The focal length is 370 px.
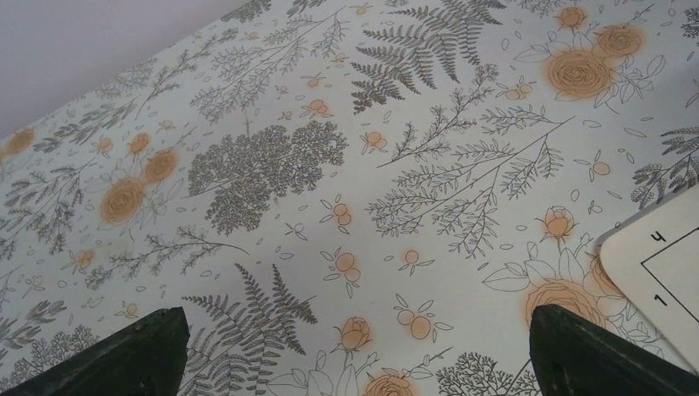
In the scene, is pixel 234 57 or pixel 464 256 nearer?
pixel 464 256

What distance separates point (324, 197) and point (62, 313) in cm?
21.1

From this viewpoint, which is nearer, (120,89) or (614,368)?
(614,368)

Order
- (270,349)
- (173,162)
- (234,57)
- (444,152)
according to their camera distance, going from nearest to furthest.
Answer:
1. (270,349)
2. (444,152)
3. (173,162)
4. (234,57)

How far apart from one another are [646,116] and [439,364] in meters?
0.207

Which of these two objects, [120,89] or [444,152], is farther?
[120,89]

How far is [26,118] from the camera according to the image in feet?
1.204

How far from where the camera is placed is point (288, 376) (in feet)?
0.707

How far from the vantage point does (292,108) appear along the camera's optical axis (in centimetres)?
30.0

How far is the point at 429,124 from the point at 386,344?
153 mm

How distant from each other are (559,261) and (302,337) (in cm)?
15.8

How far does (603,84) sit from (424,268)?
7.12 inches

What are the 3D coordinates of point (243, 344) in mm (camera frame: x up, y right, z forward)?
(-92, -67, 229)

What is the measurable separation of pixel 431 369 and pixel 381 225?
9.0cm

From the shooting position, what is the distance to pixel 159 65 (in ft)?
1.177

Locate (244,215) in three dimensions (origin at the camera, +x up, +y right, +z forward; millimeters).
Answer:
(-13, -77, 268)

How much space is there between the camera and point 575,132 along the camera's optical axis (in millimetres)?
241

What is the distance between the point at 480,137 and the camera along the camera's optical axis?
0.833ft

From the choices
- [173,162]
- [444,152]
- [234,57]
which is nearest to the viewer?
[444,152]

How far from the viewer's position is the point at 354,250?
23.9 cm

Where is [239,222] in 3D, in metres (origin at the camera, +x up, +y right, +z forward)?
(-0.017, -0.080, 0.266)

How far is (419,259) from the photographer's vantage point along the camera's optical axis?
0.228 m

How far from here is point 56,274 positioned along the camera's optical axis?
0.281m
